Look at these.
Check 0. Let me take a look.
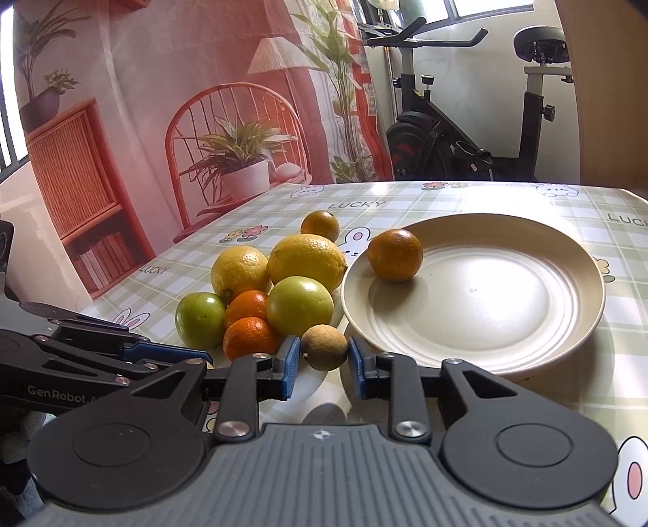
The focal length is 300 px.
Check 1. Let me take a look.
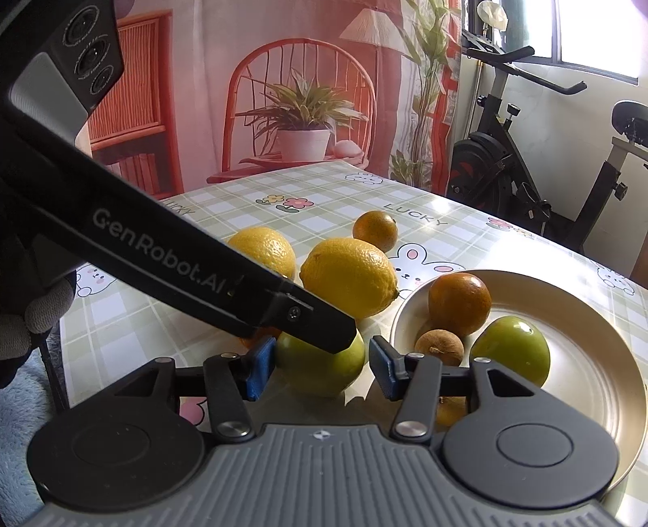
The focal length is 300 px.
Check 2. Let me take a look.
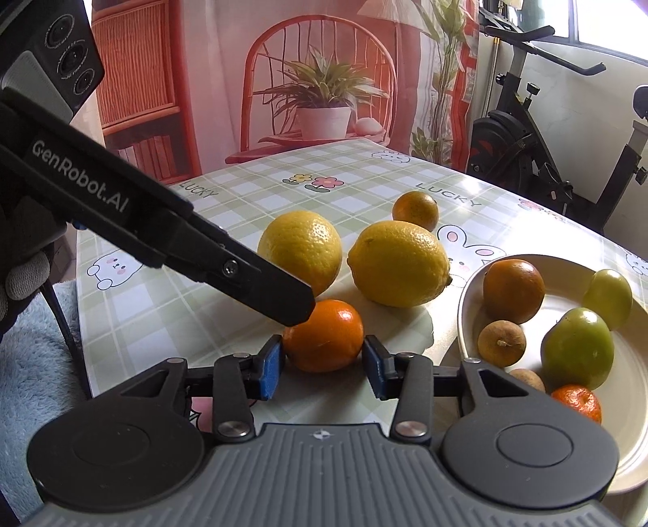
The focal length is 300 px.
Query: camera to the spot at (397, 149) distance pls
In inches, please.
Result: 33.4
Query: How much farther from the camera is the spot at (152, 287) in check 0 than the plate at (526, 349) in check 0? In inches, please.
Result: 9.5
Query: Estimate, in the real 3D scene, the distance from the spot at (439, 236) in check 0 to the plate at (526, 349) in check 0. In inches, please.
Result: 6.0
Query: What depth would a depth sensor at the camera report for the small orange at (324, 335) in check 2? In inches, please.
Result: 5.0
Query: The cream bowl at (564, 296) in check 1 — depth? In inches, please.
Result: 7.5
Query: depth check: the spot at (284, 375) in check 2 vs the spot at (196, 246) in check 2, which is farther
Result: spot at (284, 375) in check 2
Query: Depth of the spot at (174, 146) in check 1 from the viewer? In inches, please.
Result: 23.2
